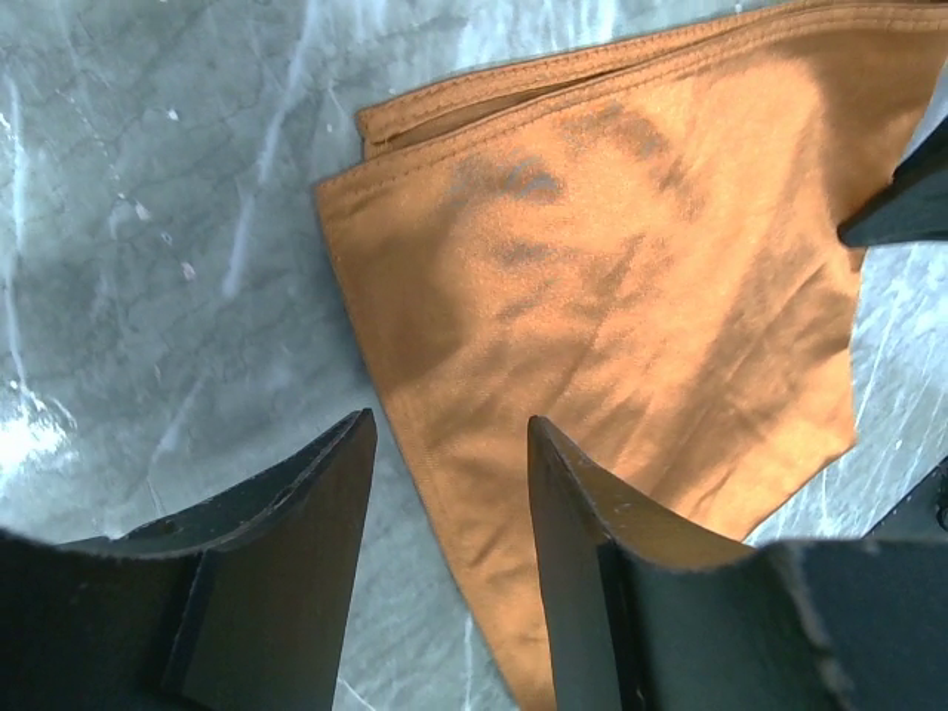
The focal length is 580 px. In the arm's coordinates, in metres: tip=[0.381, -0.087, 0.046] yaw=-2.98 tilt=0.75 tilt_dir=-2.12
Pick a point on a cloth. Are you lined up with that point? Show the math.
Cloth: at (587, 240)
Spot straight below the gripper: (396, 386)
Gap right in the image ~ 0.071 m
Gap up in the image ~ 0.040 m
Image right, in the arm's axes = (cos(yaw), sin(yaw)) = (cos(-2.98), sin(-2.98)) = (-0.987, -0.161)
Image up, in the arm's axes = (-sin(yaw), cos(yaw)) = (0.161, -0.987)
Move = gap right * image right + gap up * image up = 0.071 * (-0.987, -0.161) + 0.040 * (0.161, -0.987) = (-0.064, -0.051) m
Goal = tip + move = (0.381, -0.087) + (-0.064, -0.051) = (0.317, -0.138) m
Distance to move = sqrt((-0.064)**2 + (-0.051)**2) = 0.082 m
Lined up (within 0.02 m)? 0.082 >= 0.02, so no
